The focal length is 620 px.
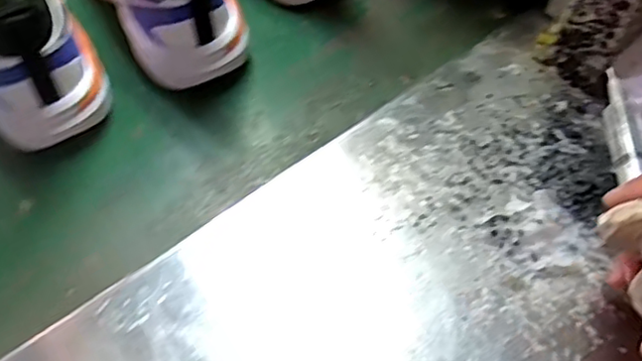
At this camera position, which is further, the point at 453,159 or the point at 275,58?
the point at 275,58

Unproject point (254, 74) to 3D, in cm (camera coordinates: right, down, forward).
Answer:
(-5.1, -8.2, 47.4)

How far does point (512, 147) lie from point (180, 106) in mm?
239

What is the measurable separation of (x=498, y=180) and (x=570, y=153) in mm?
50

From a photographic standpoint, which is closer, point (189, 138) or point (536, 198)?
point (536, 198)

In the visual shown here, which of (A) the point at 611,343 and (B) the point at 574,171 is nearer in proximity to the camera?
(A) the point at 611,343

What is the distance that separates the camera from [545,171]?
0.385m

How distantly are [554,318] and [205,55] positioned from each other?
289 mm

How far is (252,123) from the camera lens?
0.449 metres

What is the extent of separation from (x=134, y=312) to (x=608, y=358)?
252 mm

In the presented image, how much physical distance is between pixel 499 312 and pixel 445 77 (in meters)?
0.172

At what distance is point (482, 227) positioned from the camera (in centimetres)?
36.1

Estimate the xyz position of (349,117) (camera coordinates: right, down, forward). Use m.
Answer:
(0.021, -0.047, 0.453)

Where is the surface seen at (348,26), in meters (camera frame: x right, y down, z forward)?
(0.023, -0.128, 0.509)

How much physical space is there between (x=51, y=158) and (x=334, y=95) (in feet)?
0.685

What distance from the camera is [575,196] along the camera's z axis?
0.373 meters

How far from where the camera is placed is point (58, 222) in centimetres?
40.4

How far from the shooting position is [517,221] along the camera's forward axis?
35.6 cm

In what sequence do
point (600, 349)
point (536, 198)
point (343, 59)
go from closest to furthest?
point (600, 349), point (536, 198), point (343, 59)

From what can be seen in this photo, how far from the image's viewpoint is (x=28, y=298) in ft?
1.234

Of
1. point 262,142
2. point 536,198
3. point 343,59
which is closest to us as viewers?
point 536,198

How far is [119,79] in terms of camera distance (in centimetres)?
46.7

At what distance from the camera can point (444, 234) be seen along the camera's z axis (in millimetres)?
363
